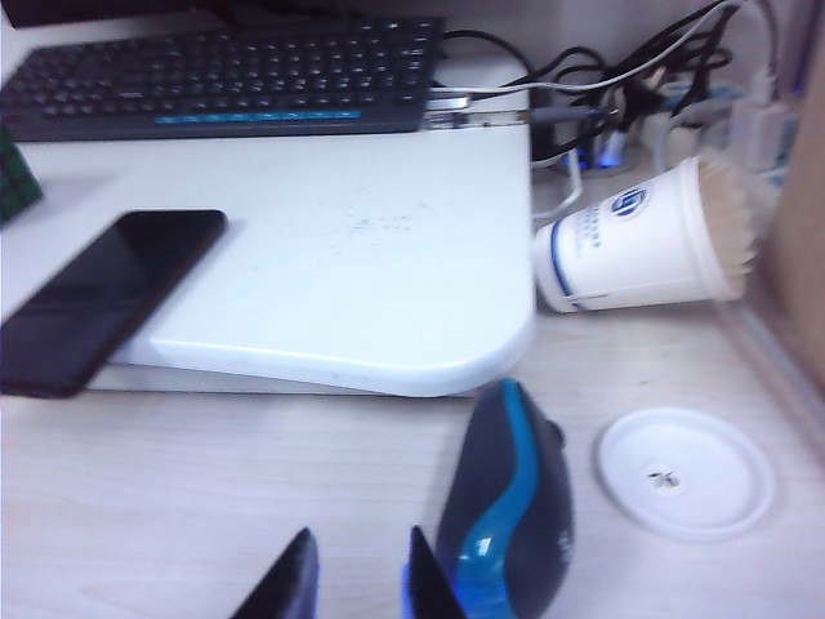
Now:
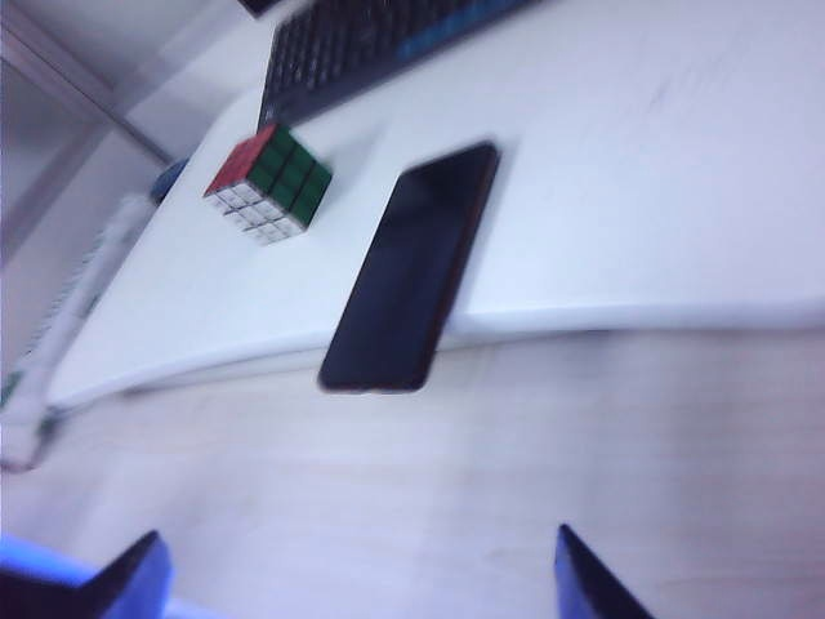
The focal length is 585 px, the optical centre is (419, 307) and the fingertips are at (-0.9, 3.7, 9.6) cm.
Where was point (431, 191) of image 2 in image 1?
[146, 233]
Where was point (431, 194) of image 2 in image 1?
[145, 235]
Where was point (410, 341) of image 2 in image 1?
[80, 350]
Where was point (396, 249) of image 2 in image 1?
[92, 273]
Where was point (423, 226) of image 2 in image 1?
[129, 260]
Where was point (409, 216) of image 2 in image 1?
[115, 249]
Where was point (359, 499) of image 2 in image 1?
out of view
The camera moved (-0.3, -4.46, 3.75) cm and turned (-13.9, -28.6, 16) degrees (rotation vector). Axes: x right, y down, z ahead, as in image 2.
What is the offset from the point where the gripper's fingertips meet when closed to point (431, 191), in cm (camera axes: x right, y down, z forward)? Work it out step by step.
Same point in image 1: (146, 233)
Lens distortion: small
Without the rotation = (146, 233) rotated by (13.9, 28.6, -16) degrees = (420, 132)
Disparity in y = 132 - 191 = -59 px
Pixels from centre = 132 - 307 = -175 px
Depth = (focal length × move down - pixels from centre × move ahead) / disparity = (585 × (-4.46) - (-175) × 3.75) / (-59) = (-2609.1 - (-656.25)) / (-59) = -1952.85 / (-59) = 33.1 cm
Right of the camera = (x - centre x) × depth / focal length = (431 - 419) × 33.1 / 585 = 0.7 cm
Down from the camera = (y - centre y) × depth / focal length = (191 - 307) × 33.1 / 585 = -6.6 cm
Offset = (right, down, depth) - fingertips = (0.7, -6.6, 33.1) - (-0.9, 3.7, 9.6) = (1.6, -10.3, 23.5) cm
Between the fingers? no
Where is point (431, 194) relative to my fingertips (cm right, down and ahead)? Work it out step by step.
Same point in image 1: (145, 235)
Lens distortion: small
Without the rotation = (145, 235) rotated by (13.9, 28.6, -16) degrees = (420, 134)
Disparity in y = 134 - 194 = -60 px
Pixels from centre = 134 - 307 = -173 px
Depth = (focal length × move down - pixels from centre × move ahead) / disparity = (585 × (-4.46) - (-173) × 3.75) / (-60) = (-2609.1 - (-648.75)) / (-60) = -1960.35 / (-60) = 32.7 cm
Right of the camera = (x - centre x) × depth / focal length = (431 - 419) × 32.7 / 585 = 0.7 cm
Down from the camera = (y - centre y) × depth / focal length = (194 - 307) × 32.7 / 585 = -6.3 cm
Offset = (right, down, depth) - fingertips = (0.7, -6.3, 32.7) - (-0.9, 3.7, 9.6) = (1.6, -10.0, 23.1) cm
Between the fingers? no
